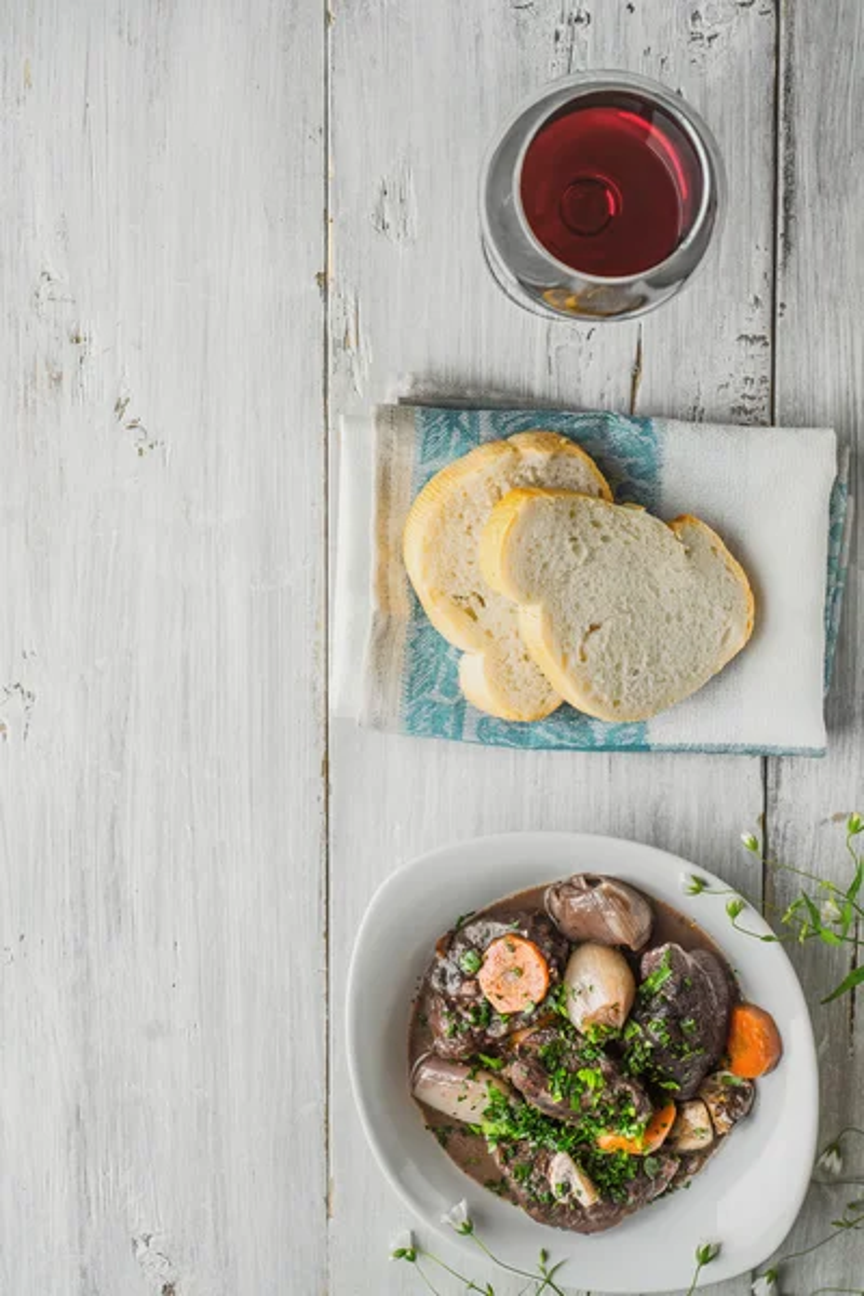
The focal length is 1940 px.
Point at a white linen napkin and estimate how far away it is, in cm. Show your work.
Position in the image: (640, 467)
Edge pixels: (338, 571), (843, 575)
Size in the image = √((843 − 338)² + (575 − 571)²) = 505 px
Physical size ≈ 21.3 cm
Distance from the camera = focal length × physical size / size in the image = 1940 × 21.3 / 505 = 81.8 cm
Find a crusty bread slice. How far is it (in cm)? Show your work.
Position in the image: (463, 577)
Edge pixels: (478, 707), (495, 441)
Size in the image = √((495 − 478)² + (707 − 441)²) = 267 px
Physical size ≈ 10.9 cm
Distance from the camera = focal length × physical size / size in the image = 1940 × 10.9 / 267 = 79.2 cm
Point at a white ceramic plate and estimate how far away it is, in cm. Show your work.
Position in the image: (659, 1230)
Edge pixels: (370, 906), (785, 1234)
Size in the image = √((785 − 370)² + (1234 − 906)²) = 529 px
Physical size ≈ 22.3 cm
Distance from the camera = focal length × physical size / size in the image = 1940 × 22.3 / 529 = 81.8 cm
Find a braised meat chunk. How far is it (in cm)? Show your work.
Position in the image: (679, 1018)
Edge pixels: (677, 1100), (687, 953)
Size in the image = √((687 − 677)² + (1100 − 953)²) = 147 px
Physical size ≈ 6.1 cm
Distance from the camera = focal length × physical size / size in the image = 1940 × 6.1 / 147 = 80.5 cm
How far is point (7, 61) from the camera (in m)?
0.840
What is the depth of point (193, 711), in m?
0.848
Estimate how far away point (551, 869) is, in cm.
81.9
